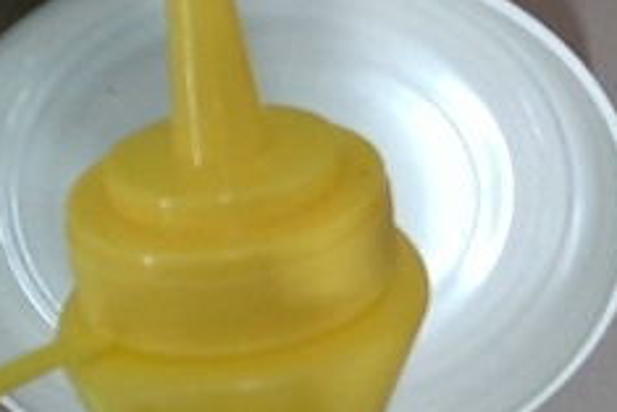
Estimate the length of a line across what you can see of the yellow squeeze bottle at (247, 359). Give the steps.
Physical size: about 3.7 cm
Endpoints: (64, 313), (387, 395)
Size in the image = sqrt((387 - 64)^2 + (395 - 313)^2) = 333 px
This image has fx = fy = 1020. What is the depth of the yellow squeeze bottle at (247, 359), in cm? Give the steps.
Distance from the camera = focal length * physical size / size in the image = 1020 * 3.7 / 333 = 11.3 cm
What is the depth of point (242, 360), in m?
0.108
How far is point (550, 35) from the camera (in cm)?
25.2
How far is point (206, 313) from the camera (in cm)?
10.5
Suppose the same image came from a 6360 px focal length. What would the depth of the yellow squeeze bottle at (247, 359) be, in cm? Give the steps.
Distance from the camera = focal length * physical size / size in the image = 6360 * 3.7 / 333 = 70.7 cm
